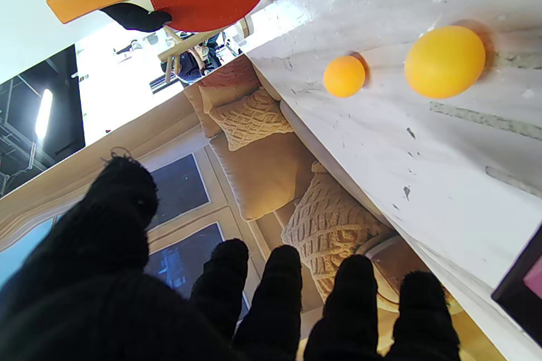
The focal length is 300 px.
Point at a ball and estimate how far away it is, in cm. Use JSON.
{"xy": [444, 65], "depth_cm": 16.4}
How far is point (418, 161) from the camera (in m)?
0.289
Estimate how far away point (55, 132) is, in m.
4.353
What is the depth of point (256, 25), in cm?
56.1
